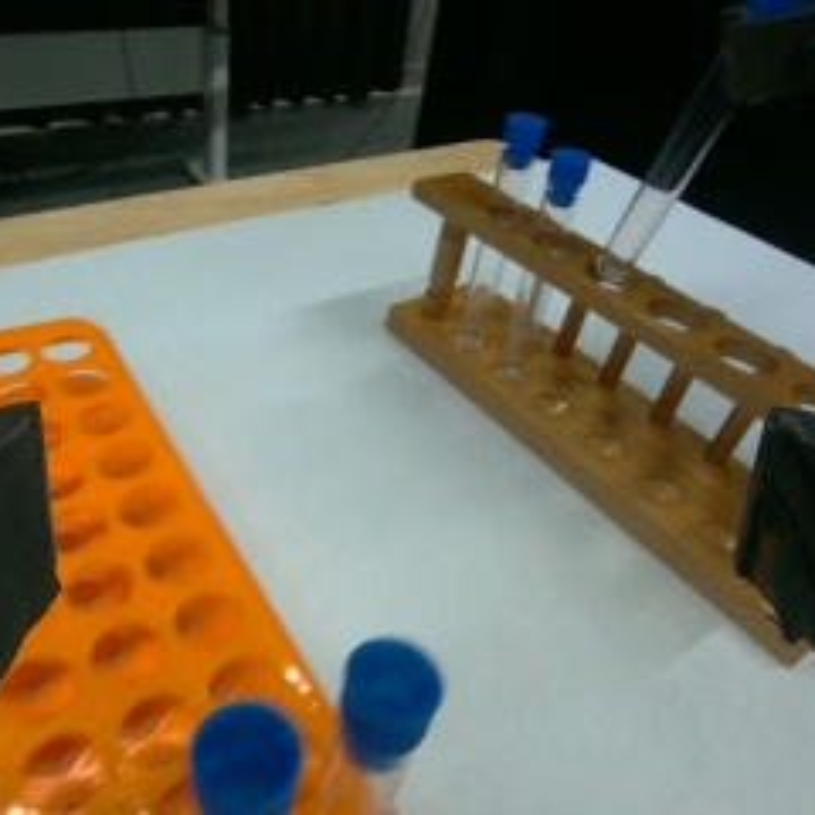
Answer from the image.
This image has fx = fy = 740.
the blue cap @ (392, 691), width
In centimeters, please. about 1.4 cm
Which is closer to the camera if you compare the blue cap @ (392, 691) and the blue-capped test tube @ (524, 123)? the blue cap
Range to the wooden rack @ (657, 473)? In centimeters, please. about 31.4 cm
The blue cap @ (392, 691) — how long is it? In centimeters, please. about 2.1 cm
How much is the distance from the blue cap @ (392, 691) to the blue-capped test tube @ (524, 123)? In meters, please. about 0.261 m
